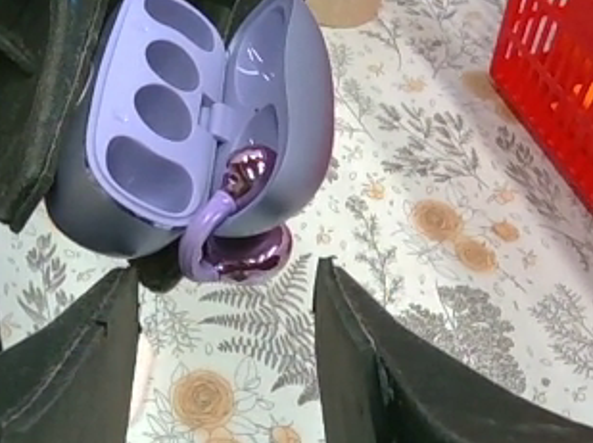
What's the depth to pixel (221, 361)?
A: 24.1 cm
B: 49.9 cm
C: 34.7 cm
B
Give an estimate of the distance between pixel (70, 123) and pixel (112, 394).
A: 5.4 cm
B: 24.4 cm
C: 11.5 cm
A
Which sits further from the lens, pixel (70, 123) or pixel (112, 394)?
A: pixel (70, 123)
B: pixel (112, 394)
A
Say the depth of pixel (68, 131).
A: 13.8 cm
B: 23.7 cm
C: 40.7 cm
A
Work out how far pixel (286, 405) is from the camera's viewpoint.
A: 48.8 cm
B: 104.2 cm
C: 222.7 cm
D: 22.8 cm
A
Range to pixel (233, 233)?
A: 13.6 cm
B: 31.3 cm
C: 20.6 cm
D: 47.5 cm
A
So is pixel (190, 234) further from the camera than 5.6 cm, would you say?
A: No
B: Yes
B
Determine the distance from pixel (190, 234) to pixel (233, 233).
0.8 cm
